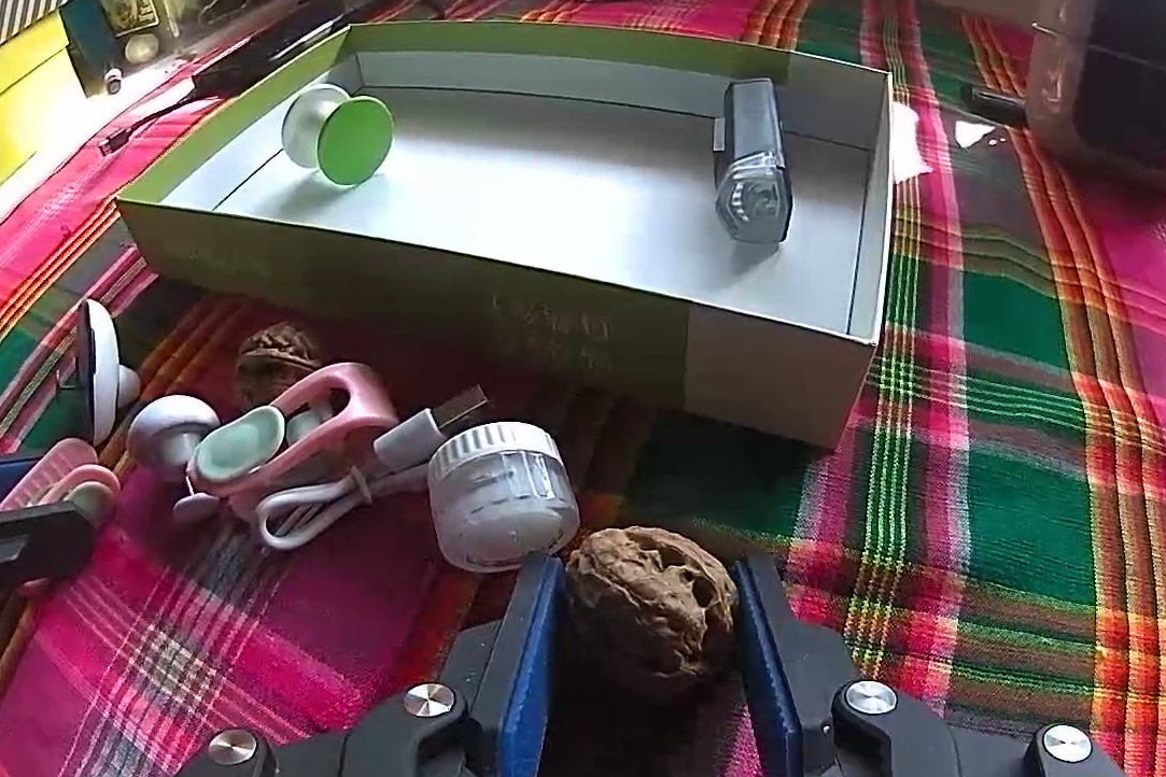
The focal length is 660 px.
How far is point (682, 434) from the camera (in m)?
0.152
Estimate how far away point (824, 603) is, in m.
0.127
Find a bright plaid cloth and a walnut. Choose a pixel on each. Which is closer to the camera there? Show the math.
Bright plaid cloth: pixel (1103, 499), depth: about 13.9 cm
Walnut: pixel (654, 601), depth: about 10.1 cm
Comparison: 10.1 < 13.9
Answer: walnut
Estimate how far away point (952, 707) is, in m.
0.111
